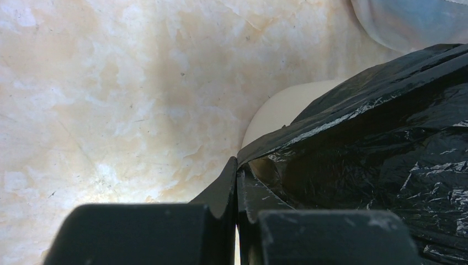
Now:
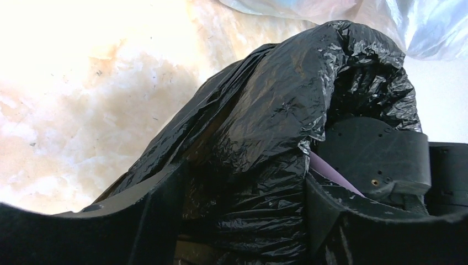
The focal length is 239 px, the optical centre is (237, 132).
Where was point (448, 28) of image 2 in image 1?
out of view
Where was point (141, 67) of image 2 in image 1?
[277, 48]
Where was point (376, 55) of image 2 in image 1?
out of view
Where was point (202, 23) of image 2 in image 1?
[334, 32]
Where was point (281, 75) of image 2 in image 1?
out of view
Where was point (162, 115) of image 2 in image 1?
[275, 97]
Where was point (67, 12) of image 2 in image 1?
out of view
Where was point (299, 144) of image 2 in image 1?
moved
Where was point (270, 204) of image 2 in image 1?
moved
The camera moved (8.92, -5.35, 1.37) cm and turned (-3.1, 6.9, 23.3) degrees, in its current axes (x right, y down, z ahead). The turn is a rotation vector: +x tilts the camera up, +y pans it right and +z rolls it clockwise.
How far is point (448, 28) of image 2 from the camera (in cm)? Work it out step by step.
In image 1: out of view, so can't triangulate
Depth by eye ≈ 29.3 cm
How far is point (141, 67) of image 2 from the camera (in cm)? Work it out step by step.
In image 1: (277, 48)
Lens distortion: small
Without the rotation = (277, 48) rotated by (3.1, -6.9, -23.3) degrees = (210, 30)
Parallax in x = 210 - 141 = 69 px
Pixels from centre = 210 - 237 = -27 px
Depth = (focal length · move right - pixels from centre · move ahead) / parallax = (239 · 8.92 - (-27) · 1.37) / 69 = (2131.88 - (-36.99)) / 69 = 2168.87 / 69 = 31.4 cm
